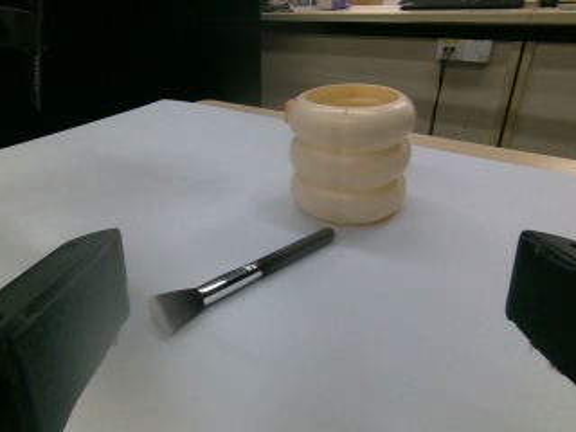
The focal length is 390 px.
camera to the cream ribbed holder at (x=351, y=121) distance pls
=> ~28.0 cm
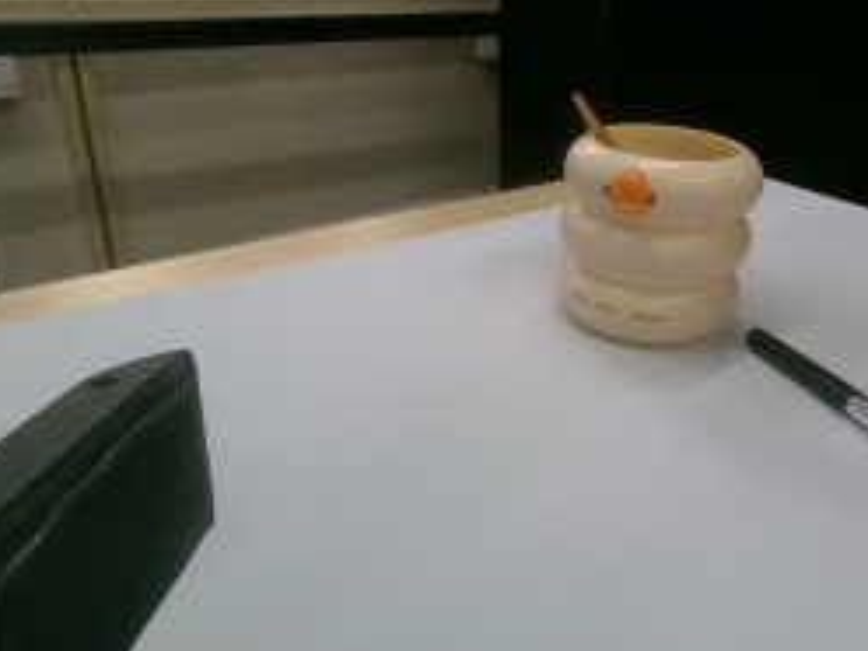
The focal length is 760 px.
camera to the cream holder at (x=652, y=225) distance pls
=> ~36.7 cm
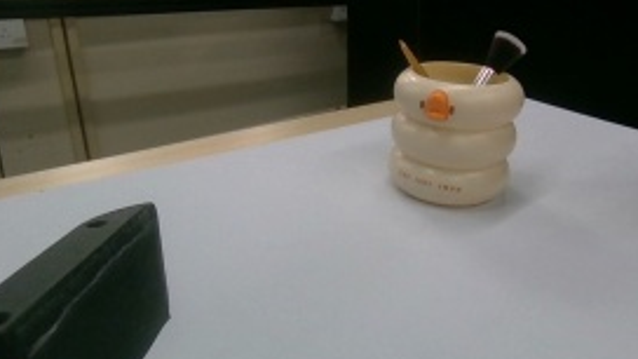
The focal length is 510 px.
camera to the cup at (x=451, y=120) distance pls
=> ~37.2 cm
